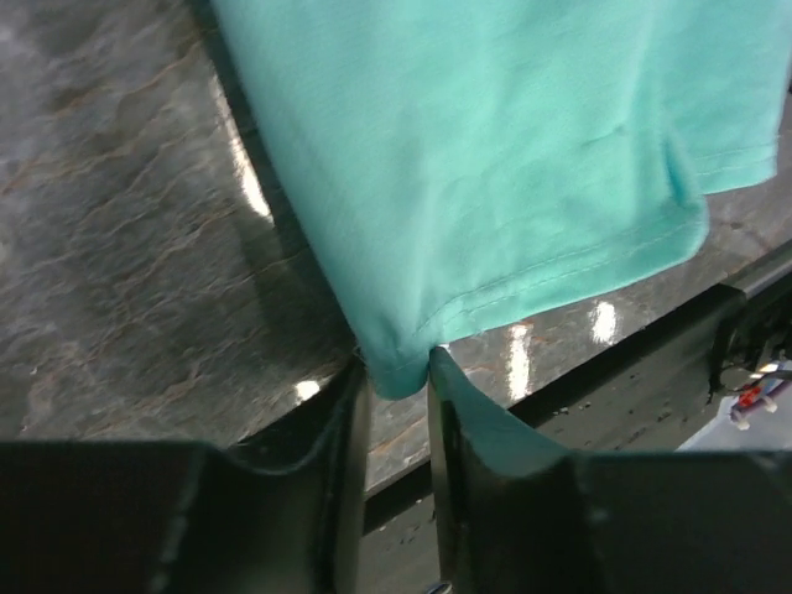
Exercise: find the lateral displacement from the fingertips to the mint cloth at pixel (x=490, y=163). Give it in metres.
0.026 m to the right.
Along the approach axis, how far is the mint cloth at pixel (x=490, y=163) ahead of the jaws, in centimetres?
About 3.2 cm.
